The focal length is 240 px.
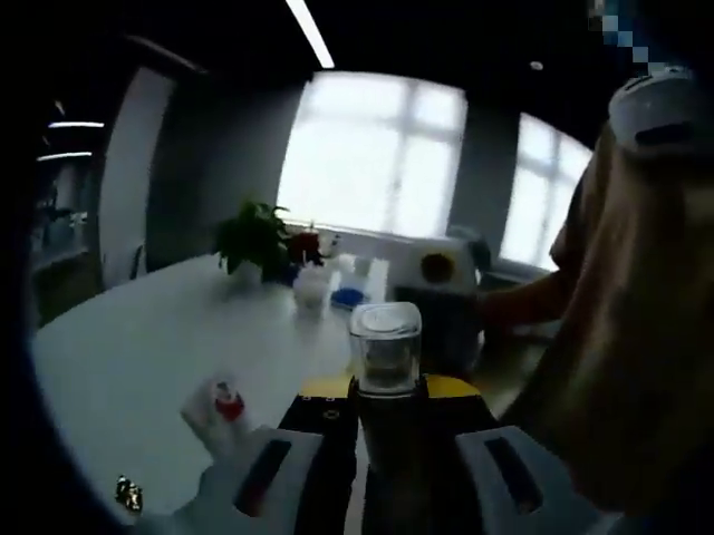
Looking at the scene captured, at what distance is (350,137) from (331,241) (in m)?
1.162

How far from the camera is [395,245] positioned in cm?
223.2

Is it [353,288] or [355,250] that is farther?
[355,250]

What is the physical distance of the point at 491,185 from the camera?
202.8 centimetres

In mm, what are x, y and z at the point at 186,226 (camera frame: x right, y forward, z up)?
(-2316, 2075, 565)

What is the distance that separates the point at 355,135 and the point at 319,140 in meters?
0.377

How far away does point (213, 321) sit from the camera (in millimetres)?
602

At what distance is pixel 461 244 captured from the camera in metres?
0.200

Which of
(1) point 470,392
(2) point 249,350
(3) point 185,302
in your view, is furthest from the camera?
(3) point 185,302

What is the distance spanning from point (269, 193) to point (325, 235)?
0.839 m

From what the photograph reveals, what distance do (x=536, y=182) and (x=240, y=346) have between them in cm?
274.2

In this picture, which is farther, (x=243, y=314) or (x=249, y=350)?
(x=243, y=314)

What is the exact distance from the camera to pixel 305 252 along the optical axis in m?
1.384

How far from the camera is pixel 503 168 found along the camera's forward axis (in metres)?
1.968

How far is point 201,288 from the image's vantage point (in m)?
0.792

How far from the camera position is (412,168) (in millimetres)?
2090

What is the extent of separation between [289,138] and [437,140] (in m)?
1.533

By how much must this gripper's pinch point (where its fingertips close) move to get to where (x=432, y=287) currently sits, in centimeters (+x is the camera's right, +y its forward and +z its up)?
(4.8, 7.9, 3.9)

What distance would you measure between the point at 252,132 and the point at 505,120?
2768 millimetres

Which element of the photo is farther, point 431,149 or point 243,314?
point 431,149

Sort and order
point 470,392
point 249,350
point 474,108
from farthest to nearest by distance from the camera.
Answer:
point 474,108, point 249,350, point 470,392

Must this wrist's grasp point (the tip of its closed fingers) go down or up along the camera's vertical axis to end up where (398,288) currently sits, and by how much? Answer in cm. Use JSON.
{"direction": "up", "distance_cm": 3.7}

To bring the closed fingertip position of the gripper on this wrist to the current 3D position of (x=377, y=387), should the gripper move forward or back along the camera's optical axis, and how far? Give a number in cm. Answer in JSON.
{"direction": "back", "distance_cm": 2.0}

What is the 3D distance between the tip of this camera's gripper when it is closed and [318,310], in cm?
72.4

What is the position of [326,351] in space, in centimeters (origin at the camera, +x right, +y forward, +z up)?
(-14.9, 61.8, -21.6)

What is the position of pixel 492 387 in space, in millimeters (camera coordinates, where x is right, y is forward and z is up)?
(917, 1608, -926)

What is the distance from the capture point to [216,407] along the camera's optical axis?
21.4 centimetres
